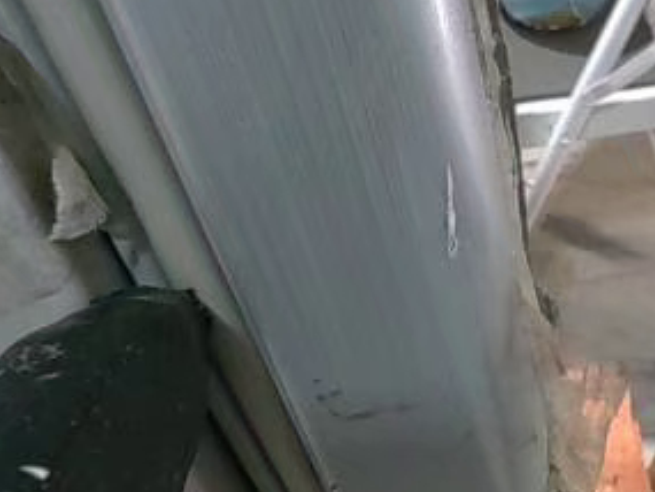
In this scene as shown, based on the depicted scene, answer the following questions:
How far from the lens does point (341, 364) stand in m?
0.10

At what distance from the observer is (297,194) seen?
0.286 feet

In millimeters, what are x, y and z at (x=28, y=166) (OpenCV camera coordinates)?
(-27, -7, 89)

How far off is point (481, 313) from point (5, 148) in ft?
0.18

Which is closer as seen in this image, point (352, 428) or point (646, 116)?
point (352, 428)

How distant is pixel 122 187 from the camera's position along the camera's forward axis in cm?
9.1

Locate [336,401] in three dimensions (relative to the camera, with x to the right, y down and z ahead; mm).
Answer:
(1, 17, 101)

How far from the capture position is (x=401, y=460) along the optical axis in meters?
0.11

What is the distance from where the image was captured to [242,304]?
0.10 metres

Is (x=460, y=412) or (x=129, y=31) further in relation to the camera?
(x=460, y=412)

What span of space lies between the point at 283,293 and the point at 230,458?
0.091 ft

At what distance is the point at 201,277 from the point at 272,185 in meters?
0.01

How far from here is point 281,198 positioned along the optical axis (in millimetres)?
87

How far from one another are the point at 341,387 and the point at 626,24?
723 mm

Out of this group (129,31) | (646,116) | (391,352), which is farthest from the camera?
(646,116)

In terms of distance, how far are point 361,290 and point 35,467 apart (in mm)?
36

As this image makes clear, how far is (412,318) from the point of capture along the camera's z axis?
98 mm

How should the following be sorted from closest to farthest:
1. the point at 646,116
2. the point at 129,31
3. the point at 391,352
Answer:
the point at 129,31, the point at 391,352, the point at 646,116

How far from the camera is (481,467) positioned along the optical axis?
11.9 cm

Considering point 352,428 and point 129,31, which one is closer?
point 129,31

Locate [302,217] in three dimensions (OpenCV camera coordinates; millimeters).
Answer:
(-2, -3, 89)

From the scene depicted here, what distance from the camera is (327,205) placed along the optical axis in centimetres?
8.8

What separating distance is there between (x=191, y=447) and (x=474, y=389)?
0.124 ft
